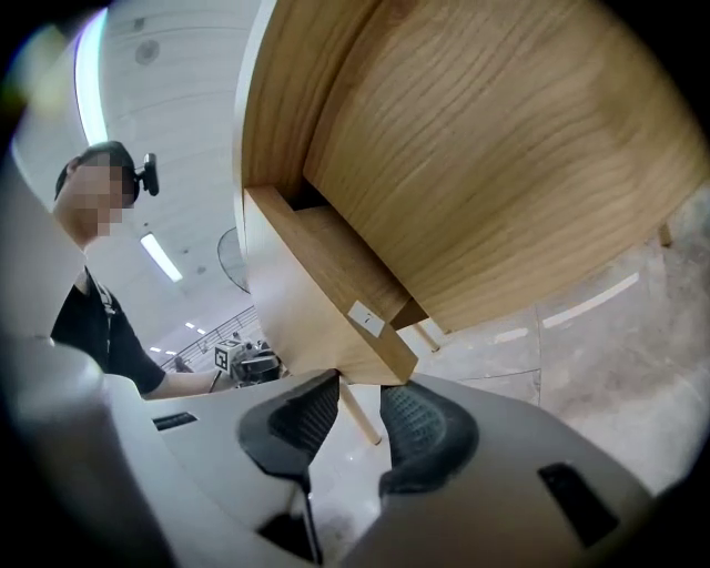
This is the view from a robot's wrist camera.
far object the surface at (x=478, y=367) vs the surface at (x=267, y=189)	the surface at (x=478, y=367)
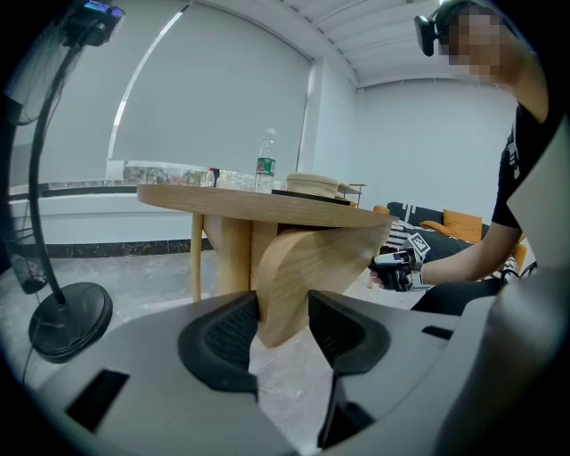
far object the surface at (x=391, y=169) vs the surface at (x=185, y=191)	the surface at (x=391, y=169)
